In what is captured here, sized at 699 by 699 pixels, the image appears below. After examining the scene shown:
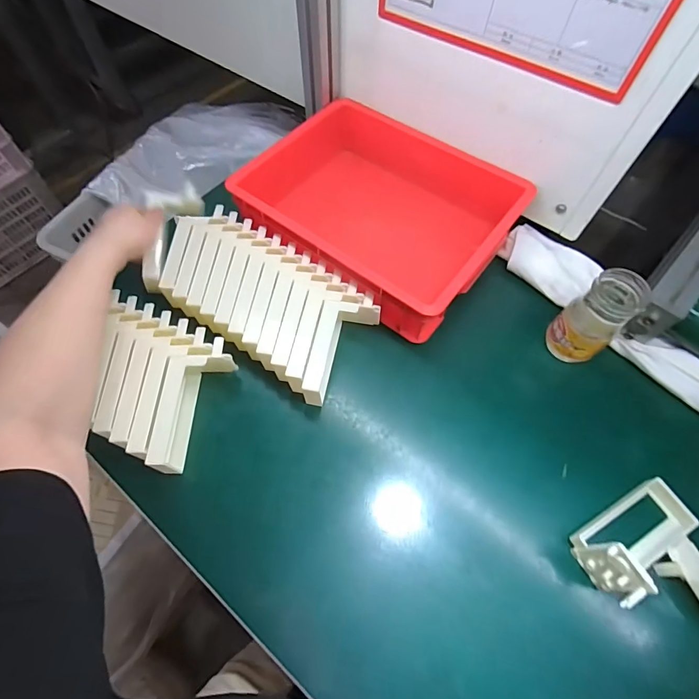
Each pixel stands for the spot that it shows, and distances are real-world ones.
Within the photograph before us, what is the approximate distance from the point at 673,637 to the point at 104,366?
62.2 centimetres

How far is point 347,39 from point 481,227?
325 millimetres

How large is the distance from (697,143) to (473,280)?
1.720 meters

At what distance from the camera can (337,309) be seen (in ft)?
1.588

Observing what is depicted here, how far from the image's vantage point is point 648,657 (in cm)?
38.3

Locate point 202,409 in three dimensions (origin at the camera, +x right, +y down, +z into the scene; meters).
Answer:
(-0.176, 0.071, 0.475)

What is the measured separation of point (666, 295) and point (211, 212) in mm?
572

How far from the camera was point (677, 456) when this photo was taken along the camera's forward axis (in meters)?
0.466

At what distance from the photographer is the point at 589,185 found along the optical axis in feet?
1.623

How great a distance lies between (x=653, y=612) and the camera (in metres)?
0.394

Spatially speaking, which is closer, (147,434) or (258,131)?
(147,434)

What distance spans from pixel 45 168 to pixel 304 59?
161.9 centimetres

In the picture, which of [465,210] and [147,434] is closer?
[147,434]

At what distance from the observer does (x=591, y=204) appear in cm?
50.8

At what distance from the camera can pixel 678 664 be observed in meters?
0.377

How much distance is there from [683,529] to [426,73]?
60.9 centimetres

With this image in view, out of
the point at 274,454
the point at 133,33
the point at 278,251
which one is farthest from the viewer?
the point at 133,33

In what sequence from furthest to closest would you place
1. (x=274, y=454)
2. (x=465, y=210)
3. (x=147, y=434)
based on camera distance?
(x=465, y=210)
(x=274, y=454)
(x=147, y=434)

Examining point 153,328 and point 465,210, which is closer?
point 153,328

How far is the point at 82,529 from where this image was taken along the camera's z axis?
0.264m

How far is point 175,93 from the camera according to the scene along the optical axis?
1.883 metres

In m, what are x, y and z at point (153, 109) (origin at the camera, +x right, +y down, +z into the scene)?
(-0.950, -1.156, 1.858)

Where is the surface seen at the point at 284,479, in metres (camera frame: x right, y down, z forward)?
(-0.074, 0.145, 0.451)
